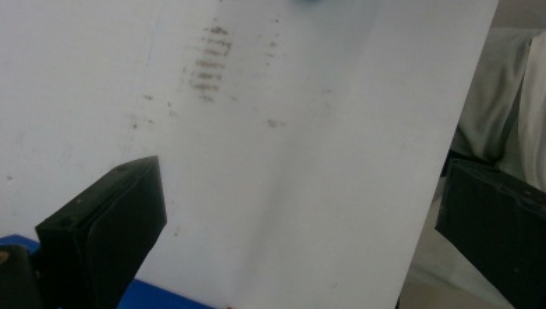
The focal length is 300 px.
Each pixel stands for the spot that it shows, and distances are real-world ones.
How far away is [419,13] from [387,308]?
275 millimetres

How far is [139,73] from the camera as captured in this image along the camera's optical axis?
0.30 metres

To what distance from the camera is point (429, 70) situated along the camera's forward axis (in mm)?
277

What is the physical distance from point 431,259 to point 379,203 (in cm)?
18.4

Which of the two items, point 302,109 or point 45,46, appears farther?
point 45,46

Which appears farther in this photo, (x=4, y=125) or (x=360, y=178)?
(x=4, y=125)

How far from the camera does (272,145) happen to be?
0.946 ft

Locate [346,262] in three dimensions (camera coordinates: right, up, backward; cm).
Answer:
(6.9, -10.2, -28.3)

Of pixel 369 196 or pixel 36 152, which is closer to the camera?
pixel 369 196

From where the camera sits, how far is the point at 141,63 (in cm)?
29.9

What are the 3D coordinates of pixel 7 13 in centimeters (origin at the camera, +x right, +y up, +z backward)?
(-27.4, 14.6, -31.1)

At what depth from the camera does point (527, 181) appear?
36.8 cm

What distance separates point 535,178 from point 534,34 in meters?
0.18

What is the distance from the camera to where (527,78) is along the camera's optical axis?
36.3 centimetres

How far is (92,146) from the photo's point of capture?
303 millimetres

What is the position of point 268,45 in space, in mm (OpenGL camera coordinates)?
(-5, 104, -289)

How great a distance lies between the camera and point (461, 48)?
10.83 inches

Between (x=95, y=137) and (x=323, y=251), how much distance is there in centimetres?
25.3

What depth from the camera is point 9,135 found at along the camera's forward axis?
0.31 meters

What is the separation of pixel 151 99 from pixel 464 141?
0.42 m

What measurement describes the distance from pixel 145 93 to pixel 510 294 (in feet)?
1.01
